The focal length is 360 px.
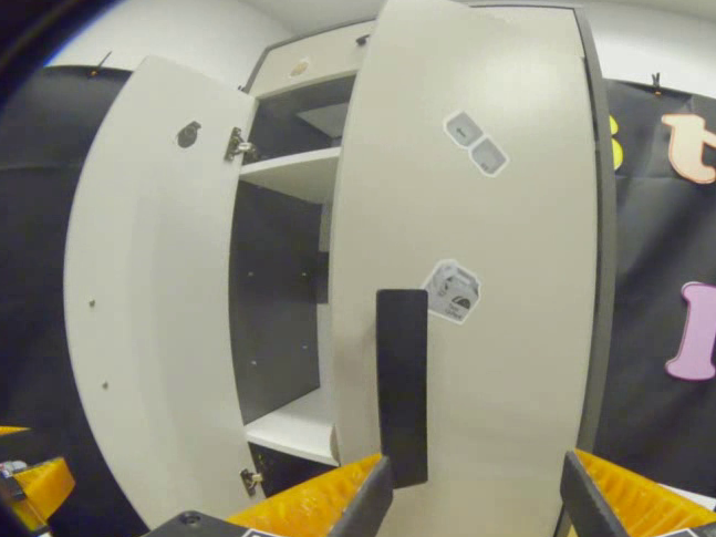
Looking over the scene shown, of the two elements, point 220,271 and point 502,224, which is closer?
point 502,224

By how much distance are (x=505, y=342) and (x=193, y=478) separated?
470 mm

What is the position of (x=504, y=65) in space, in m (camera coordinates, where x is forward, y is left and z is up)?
(0.307, -0.131, 0.261)

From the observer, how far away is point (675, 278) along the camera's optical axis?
642 millimetres

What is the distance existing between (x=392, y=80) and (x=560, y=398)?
1.325ft

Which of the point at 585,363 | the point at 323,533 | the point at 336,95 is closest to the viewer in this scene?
the point at 323,533

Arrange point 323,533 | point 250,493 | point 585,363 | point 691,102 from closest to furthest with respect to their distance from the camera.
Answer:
point 323,533 < point 585,363 < point 250,493 < point 691,102

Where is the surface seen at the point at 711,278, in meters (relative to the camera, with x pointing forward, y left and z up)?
(0.581, -0.899, 0.015)

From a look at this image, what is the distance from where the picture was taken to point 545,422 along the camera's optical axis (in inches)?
11.34

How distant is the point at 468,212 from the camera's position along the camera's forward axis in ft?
0.983

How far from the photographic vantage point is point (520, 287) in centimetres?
29.6

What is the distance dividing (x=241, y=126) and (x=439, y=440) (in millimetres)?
581

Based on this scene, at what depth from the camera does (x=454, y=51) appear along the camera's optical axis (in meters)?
0.311

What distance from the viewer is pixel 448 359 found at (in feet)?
0.969

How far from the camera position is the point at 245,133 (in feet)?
1.762

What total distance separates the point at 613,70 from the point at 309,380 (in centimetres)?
146.2

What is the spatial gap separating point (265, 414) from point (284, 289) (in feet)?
0.844

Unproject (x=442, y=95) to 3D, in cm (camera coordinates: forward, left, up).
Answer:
(30.6, -6.6, 19.6)

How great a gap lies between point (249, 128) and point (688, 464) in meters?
1.390

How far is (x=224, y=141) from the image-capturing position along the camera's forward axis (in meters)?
0.501

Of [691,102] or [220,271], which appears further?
[691,102]

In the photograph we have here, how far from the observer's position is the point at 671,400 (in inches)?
22.92

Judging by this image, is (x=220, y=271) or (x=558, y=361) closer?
(x=558, y=361)
